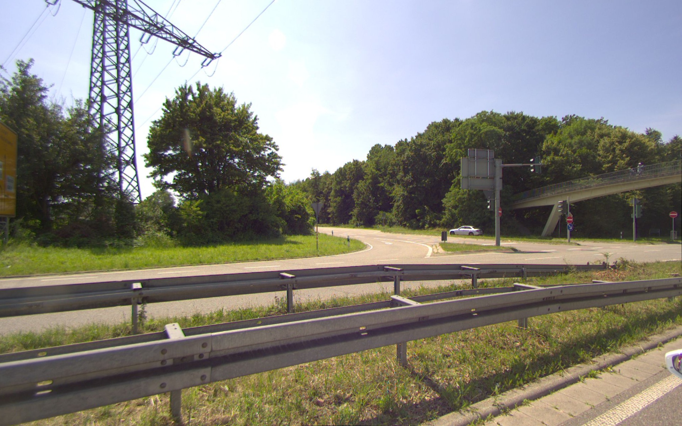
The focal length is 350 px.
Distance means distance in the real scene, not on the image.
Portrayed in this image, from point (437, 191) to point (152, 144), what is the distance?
53.9 m

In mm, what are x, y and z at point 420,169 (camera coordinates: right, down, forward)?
(14742, -8445, 66928)

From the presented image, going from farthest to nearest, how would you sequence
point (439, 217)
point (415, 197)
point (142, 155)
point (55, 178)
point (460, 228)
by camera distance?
point (415, 197) > point (439, 217) > point (460, 228) > point (142, 155) > point (55, 178)

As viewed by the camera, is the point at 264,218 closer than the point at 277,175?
Yes

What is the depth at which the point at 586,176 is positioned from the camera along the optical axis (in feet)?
157

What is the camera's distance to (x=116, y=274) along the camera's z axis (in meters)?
11.0

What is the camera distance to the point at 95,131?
20032 millimetres

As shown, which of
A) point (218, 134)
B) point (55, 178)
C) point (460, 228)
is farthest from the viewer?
point (460, 228)

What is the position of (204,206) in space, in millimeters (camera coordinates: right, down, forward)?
(-8987, -539, 22524)

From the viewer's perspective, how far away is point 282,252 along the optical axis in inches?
714

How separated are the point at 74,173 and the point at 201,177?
950 centimetres

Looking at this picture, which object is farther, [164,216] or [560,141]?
[560,141]

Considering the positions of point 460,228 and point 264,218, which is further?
point 460,228

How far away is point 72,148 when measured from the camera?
18.8m

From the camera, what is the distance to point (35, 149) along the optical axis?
1762 cm

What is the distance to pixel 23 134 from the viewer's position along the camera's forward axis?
17373 millimetres

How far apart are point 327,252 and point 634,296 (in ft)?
50.8

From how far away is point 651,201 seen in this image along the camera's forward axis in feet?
160

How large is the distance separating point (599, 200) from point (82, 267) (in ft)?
181

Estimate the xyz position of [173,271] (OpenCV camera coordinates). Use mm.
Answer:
(-5550, 1754, 11435)

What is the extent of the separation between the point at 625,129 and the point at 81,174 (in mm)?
65499

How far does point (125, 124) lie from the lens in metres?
27.7

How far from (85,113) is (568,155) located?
195ft
